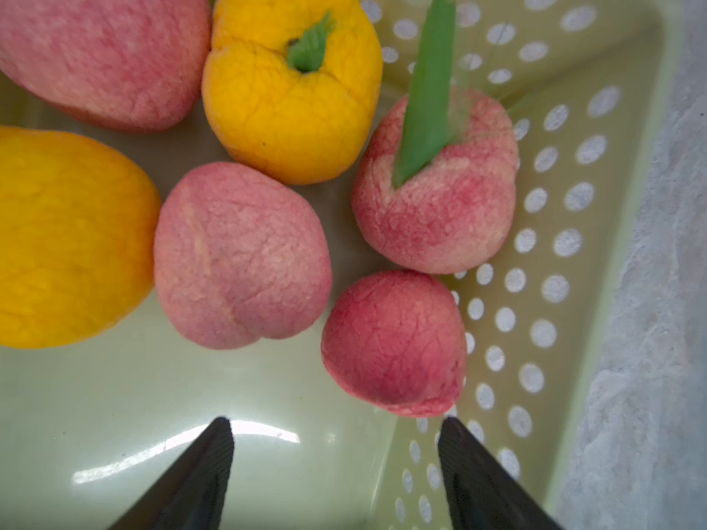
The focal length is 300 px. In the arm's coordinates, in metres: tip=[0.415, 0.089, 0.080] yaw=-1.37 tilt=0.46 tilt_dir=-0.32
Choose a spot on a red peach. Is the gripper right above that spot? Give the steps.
Red peach: pixel (438, 223)
Where the gripper would land: (311, 358)
Gap right in the picture ≈ 0.033 m
Gap up in the picture ≈ 0.064 m
Picture right, in the arm's axes = (cos(yaw), sin(yaw)) = (cos(-1.37), sin(-1.37)) = (0.199, -0.980)
Picture up, in the arm's axes = (-sin(yaw), cos(yaw)) = (0.980, 0.199)
Move = gap right × picture right + gap up × picture up = 0.033 × (0.199, -0.980) + 0.064 × (0.980, 0.199) = (0.069, -0.020) m
Goal = tip + move = (0.415, 0.089) + (0.069, -0.020) = (0.484, 0.069) m
Distance to move = √(0.069² + (-0.020)²) = 0.072 m
Lined up (within 0.02 m)? 0.072 ≥ 0.02, so no
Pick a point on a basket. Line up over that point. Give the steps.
Basket: pixel (61, 427)
Where the gripper would land: (311, 358)
Gap right in the picture ≈ -0.111 m
Gap up in the picture ≈ -0.019 m
Picture right, in the arm's axes = (cos(yaw), sin(yaw)) = (cos(-1.37), sin(-1.37)) = (0.199, -0.980)
Picture up, in the arm's axes = (-sin(yaw), cos(yaw)) = (0.980, 0.199)
Move = gap right × picture right + gap up × picture up = -0.111 × (0.199, -0.980) + (-0.019) × (0.980, 0.199) = (-0.041, 0.105) m
Goal = tip + move = (0.415, 0.089) + (-0.041, 0.105) = (0.374, 0.194) m
Distance to move = √((-0.041)² + 0.105²) = 0.113 m
Lined up already (within 0.02 m)? 0.113 ≥ 0.02, so no
